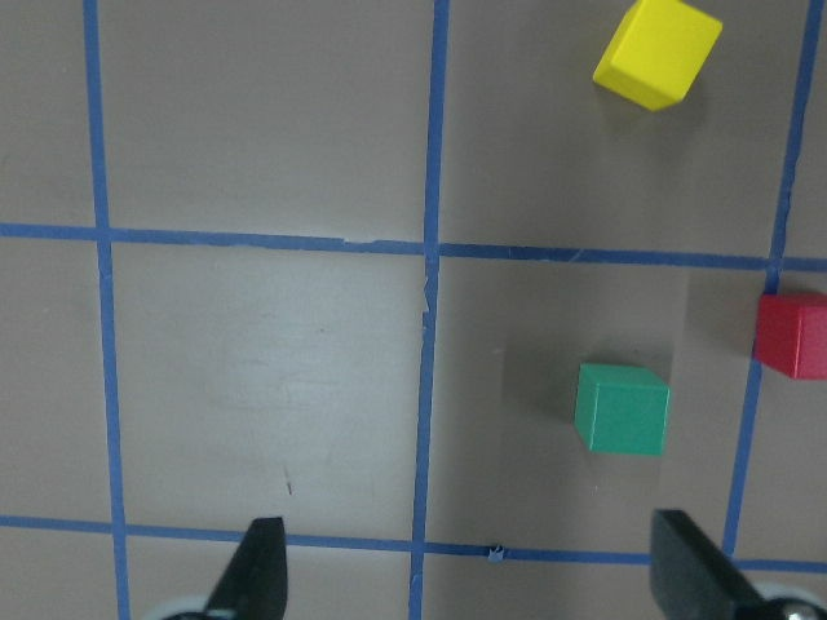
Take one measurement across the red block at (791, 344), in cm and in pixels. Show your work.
Actual size ~ 5.4 cm
Opposite edges: (791, 295), (791, 376)
Apparent size = 376 - 295 = 81 px
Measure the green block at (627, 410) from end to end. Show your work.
Actual size ~ 6.1 cm
Opposite edges: (577, 405), (667, 414)
Apparent size = sqrt((667 - 577)**2 + (414 - 405)**2) = 90 px
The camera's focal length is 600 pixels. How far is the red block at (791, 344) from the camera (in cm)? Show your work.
Depth = focal length * actual size / apparent size = 600 * 5.4 / 81 = 40.0 cm
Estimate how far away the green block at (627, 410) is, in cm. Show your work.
Depth = focal length * actual size / apparent size = 600 * 6.1 / 90 = 40.7 cm
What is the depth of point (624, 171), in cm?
41.2
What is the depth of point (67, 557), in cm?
49.2
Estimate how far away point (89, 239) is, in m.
0.438
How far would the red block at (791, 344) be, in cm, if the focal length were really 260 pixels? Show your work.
Depth = focal length * actual size / apparent size = 260 * 5.4 / 81 = 17.3 cm
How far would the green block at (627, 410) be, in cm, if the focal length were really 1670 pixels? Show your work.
Depth = focal length * actual size / apparent size = 1670 * 6.1 / 90 = 113.2 cm
